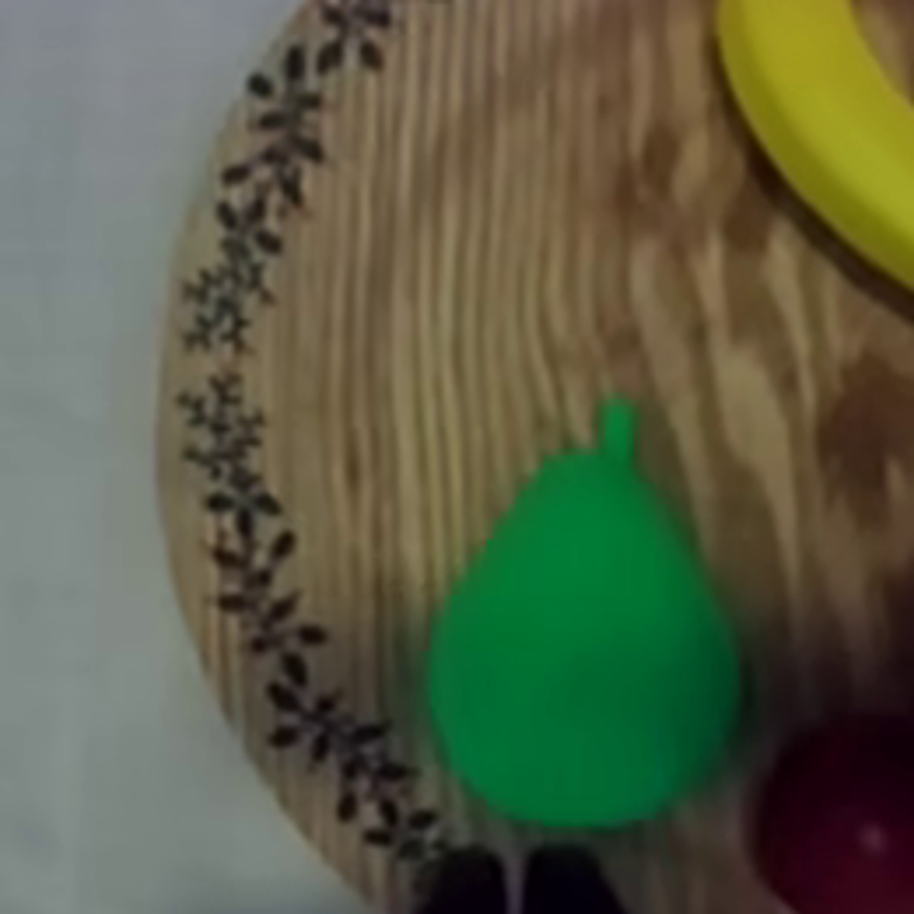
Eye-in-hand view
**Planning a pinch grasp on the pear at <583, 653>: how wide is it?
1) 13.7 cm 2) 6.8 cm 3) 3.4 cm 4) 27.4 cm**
2

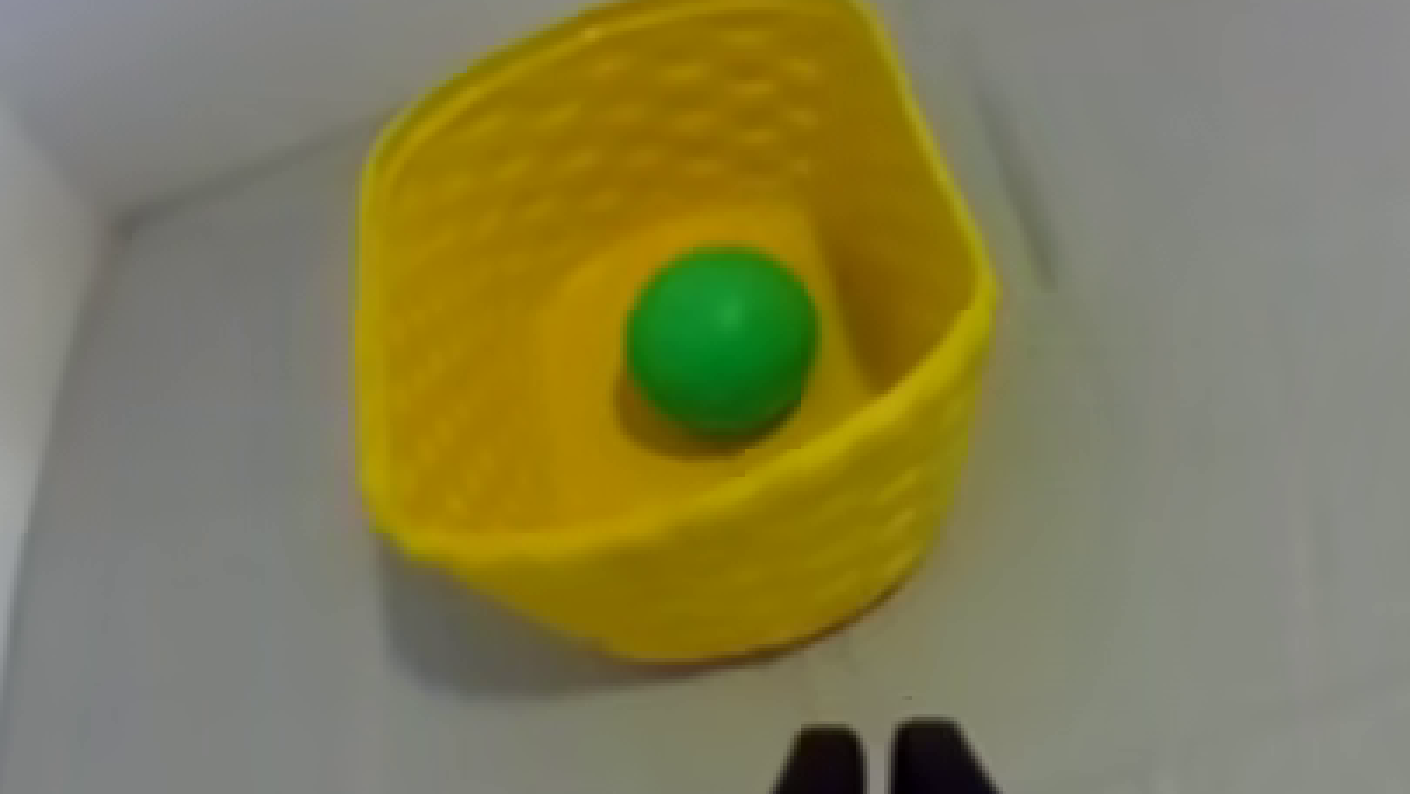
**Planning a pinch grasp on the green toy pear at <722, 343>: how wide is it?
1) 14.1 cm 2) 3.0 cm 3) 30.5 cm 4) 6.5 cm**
4

